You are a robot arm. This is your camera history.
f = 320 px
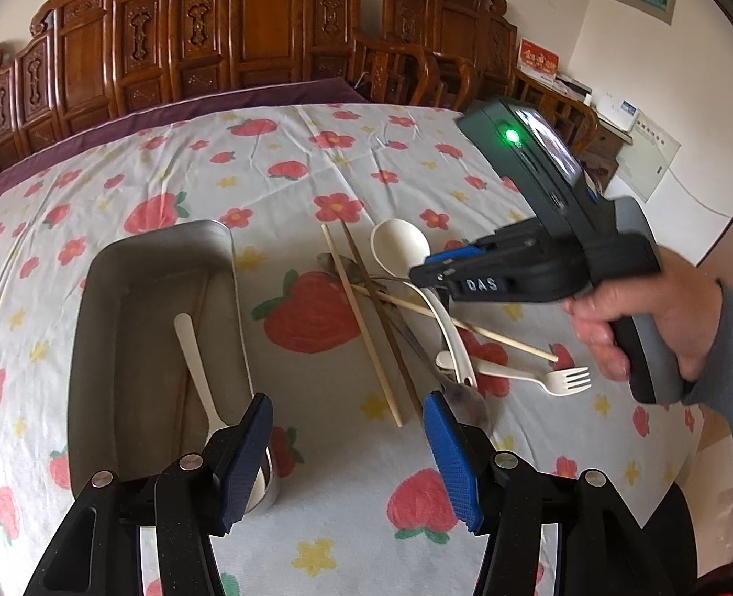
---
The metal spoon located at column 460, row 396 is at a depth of twenty-two centimetres.
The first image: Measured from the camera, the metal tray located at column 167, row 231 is twenty-two centimetres away.
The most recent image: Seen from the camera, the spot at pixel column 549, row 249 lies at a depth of fourteen centimetres.
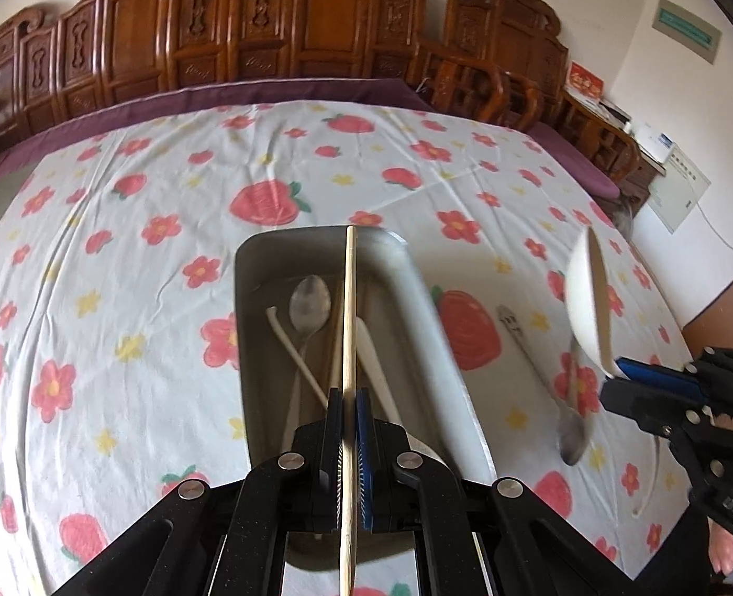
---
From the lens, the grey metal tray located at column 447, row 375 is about nineteen centimetres away.
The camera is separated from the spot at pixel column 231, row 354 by twenty-one centimetres.
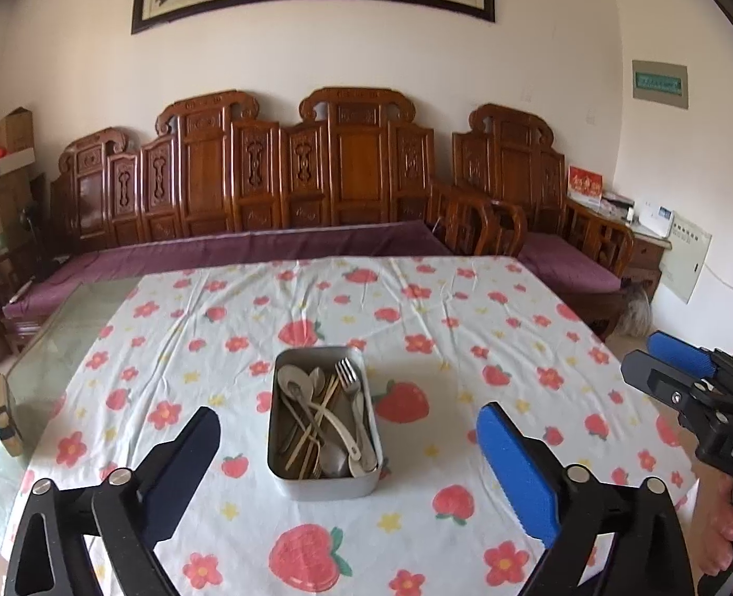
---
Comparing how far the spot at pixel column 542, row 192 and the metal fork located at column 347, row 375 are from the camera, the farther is the spot at pixel column 542, row 192.
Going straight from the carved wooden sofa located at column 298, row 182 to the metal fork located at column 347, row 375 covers one hundred twelve centimetres.
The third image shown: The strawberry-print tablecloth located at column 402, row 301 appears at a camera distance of sixty-seven centimetres.
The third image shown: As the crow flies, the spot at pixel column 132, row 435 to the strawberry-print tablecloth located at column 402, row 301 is fifty-six centimetres.
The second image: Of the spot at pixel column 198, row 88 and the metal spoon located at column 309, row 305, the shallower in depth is the metal spoon located at column 309, row 305.
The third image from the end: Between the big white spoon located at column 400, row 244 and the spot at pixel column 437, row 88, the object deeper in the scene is the spot at pixel column 437, row 88.
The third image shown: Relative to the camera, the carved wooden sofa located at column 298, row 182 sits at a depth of one hundred thirty-four centimetres.
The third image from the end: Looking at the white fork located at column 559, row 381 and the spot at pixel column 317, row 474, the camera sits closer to the spot at pixel column 317, row 474.
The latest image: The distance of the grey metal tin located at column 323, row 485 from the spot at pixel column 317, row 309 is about thirty-nine centimetres.
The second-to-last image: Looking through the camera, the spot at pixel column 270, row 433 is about nineteen centimetres away.
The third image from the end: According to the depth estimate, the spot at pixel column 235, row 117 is forty-eight centimetres from the camera.
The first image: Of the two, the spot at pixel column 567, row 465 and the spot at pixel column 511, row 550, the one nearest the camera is the spot at pixel column 511, row 550.
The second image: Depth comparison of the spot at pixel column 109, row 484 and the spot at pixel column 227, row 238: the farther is the spot at pixel column 227, row 238.
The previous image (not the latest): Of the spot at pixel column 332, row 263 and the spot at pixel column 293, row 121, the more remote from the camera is the spot at pixel column 293, row 121.
